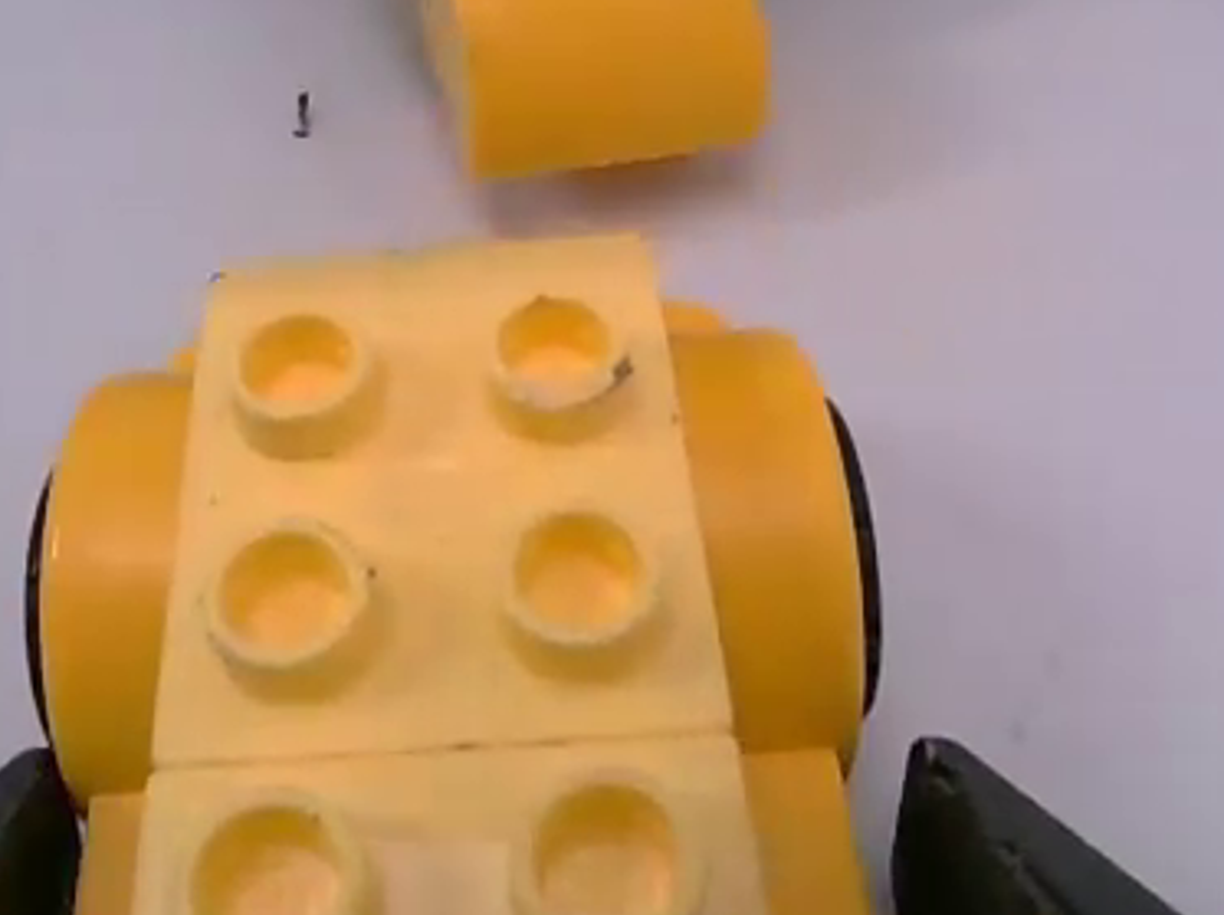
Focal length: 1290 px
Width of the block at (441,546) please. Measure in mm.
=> 31 millimetres
